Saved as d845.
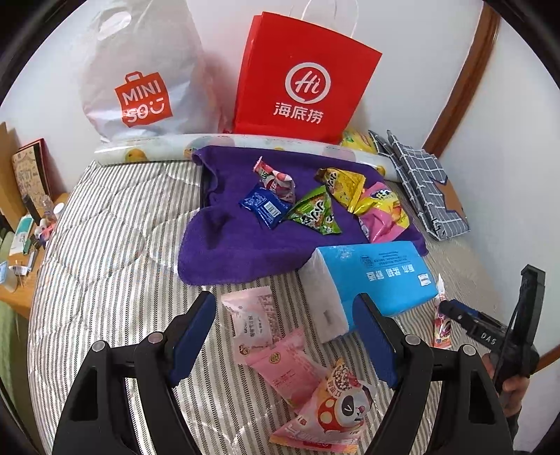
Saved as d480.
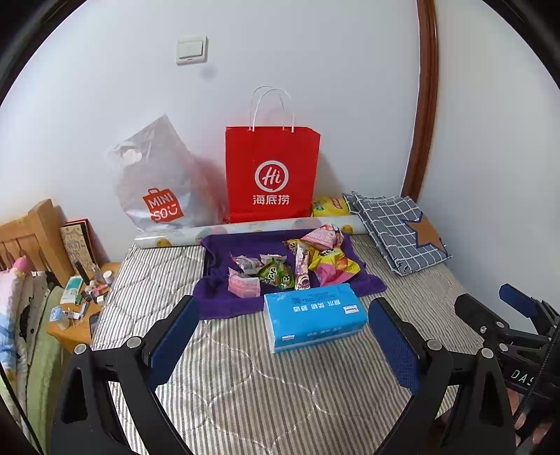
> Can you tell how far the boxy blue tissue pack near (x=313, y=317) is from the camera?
approx. 30.6 cm
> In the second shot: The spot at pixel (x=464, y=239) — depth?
approx. 52.8 cm
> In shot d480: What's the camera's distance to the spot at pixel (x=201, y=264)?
approx. 47.0 cm
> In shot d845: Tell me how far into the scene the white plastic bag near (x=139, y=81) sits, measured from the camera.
approx. 19.8 cm
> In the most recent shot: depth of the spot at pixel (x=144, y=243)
approx. 47.1 cm
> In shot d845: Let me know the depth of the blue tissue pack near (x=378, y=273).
approx. 20.0 cm
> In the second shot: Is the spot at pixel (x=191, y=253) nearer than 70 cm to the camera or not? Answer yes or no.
yes
